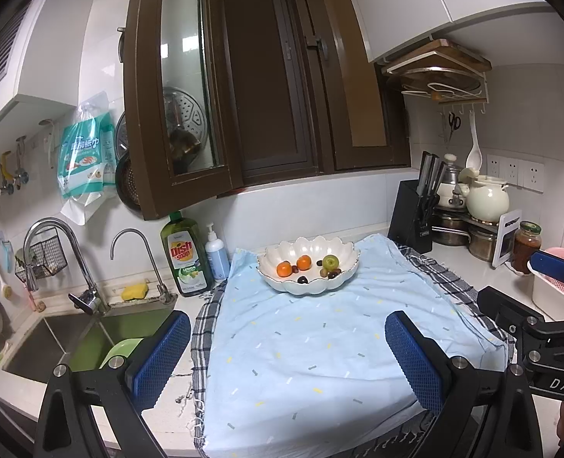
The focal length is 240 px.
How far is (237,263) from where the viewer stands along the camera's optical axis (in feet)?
2.39

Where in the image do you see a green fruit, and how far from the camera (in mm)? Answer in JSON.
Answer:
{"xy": [330, 262], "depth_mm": 640}

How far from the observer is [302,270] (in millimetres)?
690

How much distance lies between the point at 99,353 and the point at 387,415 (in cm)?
84.3

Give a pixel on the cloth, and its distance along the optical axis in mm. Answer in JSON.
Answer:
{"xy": [310, 353], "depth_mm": 389}

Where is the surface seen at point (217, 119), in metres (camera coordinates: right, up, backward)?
(-0.182, 0.310, -0.601)

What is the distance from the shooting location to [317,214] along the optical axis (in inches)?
30.66

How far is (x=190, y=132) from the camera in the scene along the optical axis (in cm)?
60.8

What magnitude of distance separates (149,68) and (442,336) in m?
0.82

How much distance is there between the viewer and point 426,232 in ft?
2.19

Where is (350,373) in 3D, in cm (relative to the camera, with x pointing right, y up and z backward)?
(11.3, -23.8, -32.7)

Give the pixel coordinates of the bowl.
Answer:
[275,280]

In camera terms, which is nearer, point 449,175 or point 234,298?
point 234,298

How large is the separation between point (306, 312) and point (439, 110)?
2.843 ft

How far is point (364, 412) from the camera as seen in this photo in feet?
0.81

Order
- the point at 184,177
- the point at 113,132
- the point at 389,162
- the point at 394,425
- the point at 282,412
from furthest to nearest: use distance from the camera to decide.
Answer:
the point at 389,162, the point at 113,132, the point at 184,177, the point at 282,412, the point at 394,425

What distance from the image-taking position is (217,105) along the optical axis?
0.59 m

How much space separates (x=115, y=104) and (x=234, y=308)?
0.73 metres

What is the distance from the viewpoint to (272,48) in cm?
72.0

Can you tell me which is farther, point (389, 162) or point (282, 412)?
point (389, 162)
